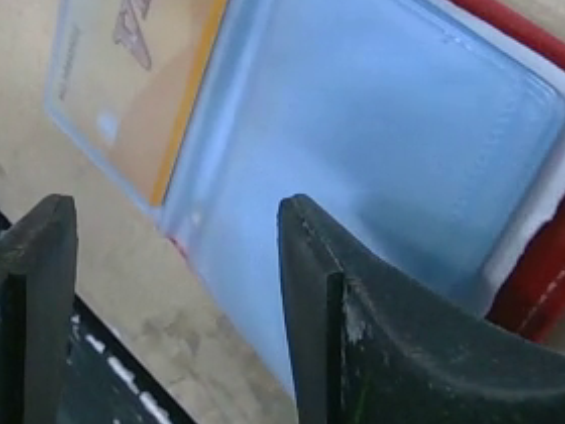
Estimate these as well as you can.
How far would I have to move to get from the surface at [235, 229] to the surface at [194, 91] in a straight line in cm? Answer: 3.4cm.
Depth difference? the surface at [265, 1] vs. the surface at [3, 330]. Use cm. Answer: 7.8cm.
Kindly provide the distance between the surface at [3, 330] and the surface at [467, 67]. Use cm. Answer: 8.4cm.
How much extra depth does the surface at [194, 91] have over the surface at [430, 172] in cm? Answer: 4.6cm.
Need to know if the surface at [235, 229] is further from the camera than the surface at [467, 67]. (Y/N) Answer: Y.
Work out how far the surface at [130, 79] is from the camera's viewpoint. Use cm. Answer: 20.4cm.
